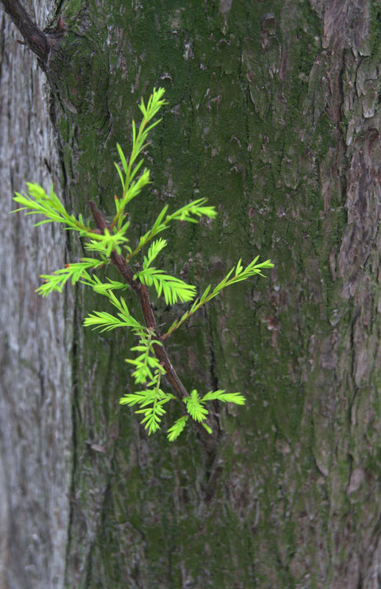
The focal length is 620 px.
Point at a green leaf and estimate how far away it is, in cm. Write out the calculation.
Position in the image: (167, 286)
Edge pixels: (138, 272), (193, 298)
Size in pixels = √((193 − 138)² + (298 − 272)²) = 61 px
Real size ≈ 2.8 cm
Distance from the camera = focal length × real size / size in pixels = 620 × 2.8 / 61 = 28.5 cm
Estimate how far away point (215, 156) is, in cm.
38.1
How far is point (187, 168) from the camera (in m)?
0.384
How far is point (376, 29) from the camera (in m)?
0.378
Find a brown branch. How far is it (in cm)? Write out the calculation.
Position in the image: (143, 306)
Edge pixels: (92, 200), (183, 397)
Size in pixels = √((183 − 92)² + (397 − 200)²) = 217 px
Real size ≈ 10.5 cm
Distance from the camera = focal length × real size / size in pixels = 620 × 10.5 / 217 = 30.0 cm
